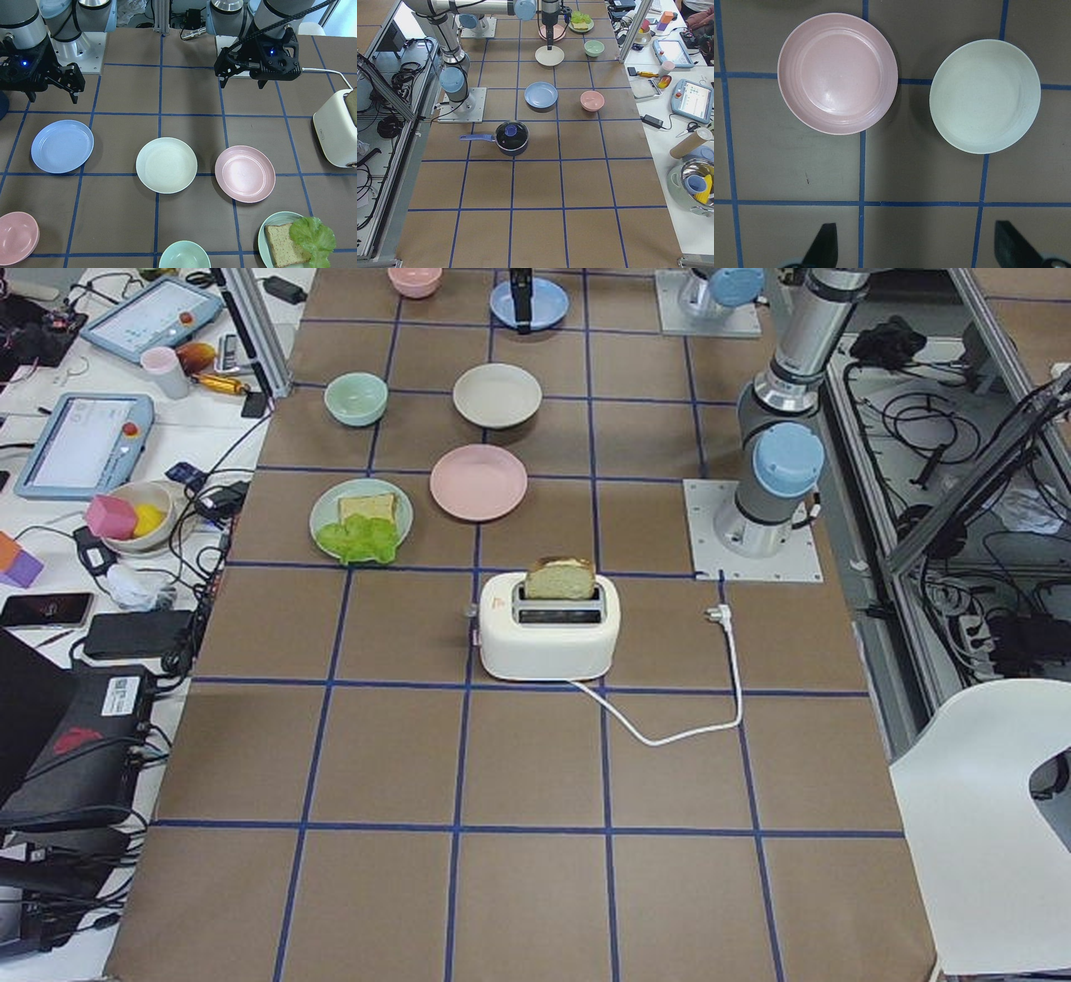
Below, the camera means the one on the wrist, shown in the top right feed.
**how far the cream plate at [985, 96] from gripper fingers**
The fingertips are 378 millimeters from the cream plate at [985, 96].

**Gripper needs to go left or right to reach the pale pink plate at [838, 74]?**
Left.

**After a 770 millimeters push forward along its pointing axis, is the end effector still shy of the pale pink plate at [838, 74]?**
nope

